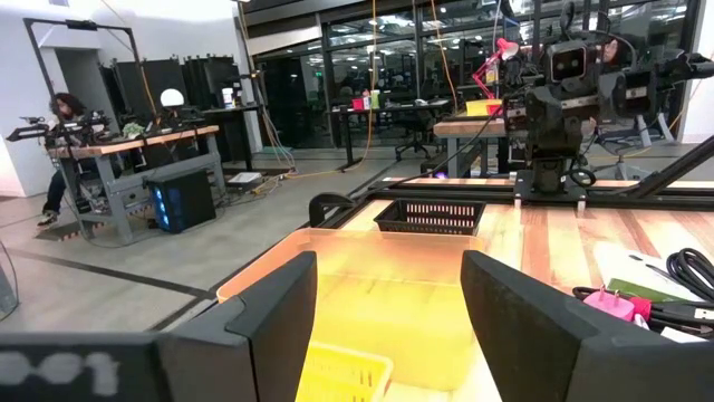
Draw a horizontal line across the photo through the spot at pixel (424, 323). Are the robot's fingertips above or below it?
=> above
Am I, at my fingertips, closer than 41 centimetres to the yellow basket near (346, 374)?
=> yes
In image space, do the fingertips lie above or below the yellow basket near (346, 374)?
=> above
